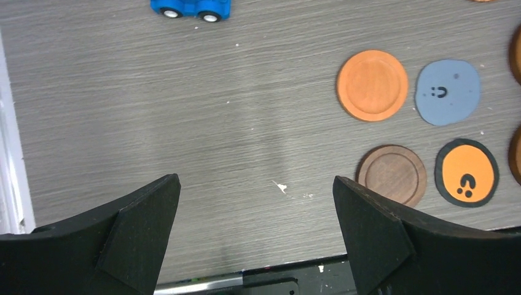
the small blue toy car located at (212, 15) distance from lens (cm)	31.5
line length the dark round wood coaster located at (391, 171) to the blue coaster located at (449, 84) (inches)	5.3
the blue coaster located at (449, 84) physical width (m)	0.083
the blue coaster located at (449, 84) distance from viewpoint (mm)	336
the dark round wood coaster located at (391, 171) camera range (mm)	334
